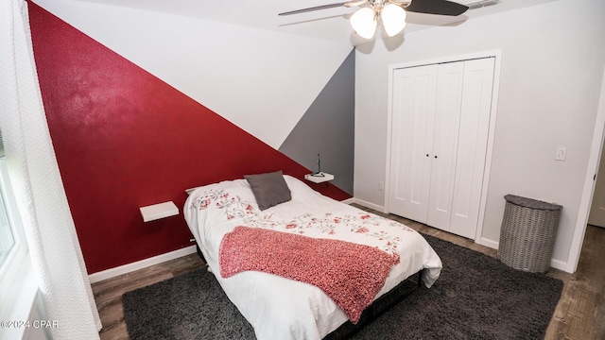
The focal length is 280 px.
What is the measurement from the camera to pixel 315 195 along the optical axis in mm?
3084

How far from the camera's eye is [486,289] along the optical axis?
2322 mm

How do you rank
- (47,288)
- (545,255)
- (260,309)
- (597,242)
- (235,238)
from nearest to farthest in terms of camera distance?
(47,288) < (260,309) < (235,238) < (545,255) < (597,242)

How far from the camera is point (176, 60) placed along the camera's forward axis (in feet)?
8.69

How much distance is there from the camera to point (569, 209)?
2516 millimetres

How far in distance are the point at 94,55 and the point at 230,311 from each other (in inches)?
90.8

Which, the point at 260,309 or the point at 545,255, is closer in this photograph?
the point at 260,309

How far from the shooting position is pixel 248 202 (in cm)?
274

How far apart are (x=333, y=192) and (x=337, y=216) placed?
169 centimetres

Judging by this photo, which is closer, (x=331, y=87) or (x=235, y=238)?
(x=235, y=238)

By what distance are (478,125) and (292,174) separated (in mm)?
2166

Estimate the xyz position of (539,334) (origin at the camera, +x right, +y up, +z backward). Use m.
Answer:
(1.55, -1.08, -1.86)

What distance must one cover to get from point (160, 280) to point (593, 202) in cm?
489

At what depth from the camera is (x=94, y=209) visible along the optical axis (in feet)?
8.13

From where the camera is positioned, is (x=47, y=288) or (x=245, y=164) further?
(x=245, y=164)

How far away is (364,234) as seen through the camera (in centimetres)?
217

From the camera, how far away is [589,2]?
223cm

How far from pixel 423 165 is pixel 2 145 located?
363cm

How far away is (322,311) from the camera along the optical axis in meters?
1.56

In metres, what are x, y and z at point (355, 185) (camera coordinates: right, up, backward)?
(0.83, -0.24, -4.40)

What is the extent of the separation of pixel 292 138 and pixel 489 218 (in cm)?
238

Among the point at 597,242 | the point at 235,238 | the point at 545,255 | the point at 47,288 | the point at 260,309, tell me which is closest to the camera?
the point at 47,288

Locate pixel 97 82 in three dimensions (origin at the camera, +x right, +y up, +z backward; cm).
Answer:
(-169, 72, -235)
